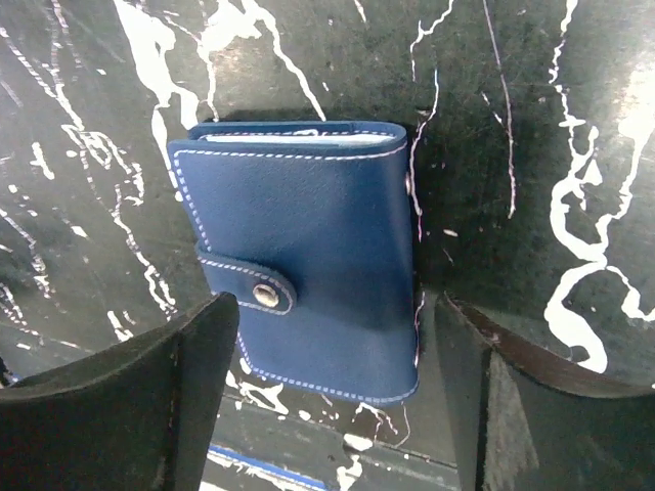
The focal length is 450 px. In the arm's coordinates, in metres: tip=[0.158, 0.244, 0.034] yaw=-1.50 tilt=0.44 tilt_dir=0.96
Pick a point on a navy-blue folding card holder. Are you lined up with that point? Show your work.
Navy-blue folding card holder: pixel (293, 186)
Spot straight below the gripper: (332, 302)
Error right in the picture: about -0.010 m
Error up in the picture: about 0.042 m
Picture right, in the arm's axes = (cos(yaw), sin(yaw)) = (cos(-1.50), sin(-1.50)) = (0.071, -0.997)
Picture up, in the arm's axes = (-sin(yaw), cos(yaw)) = (0.997, 0.071)
Move = error right * picture right + error up * picture up = -0.010 * (0.071, -0.997) + 0.042 * (0.997, 0.071) = (0.041, 0.013) m
New position = tip + move = (0.158, 0.244) + (0.041, 0.013) = (0.199, 0.257) m
Length of the move = sqrt(0.041^2 + 0.013^2) = 0.043 m
Lined up (within 0.02 m)? 0.043 >= 0.02, so no
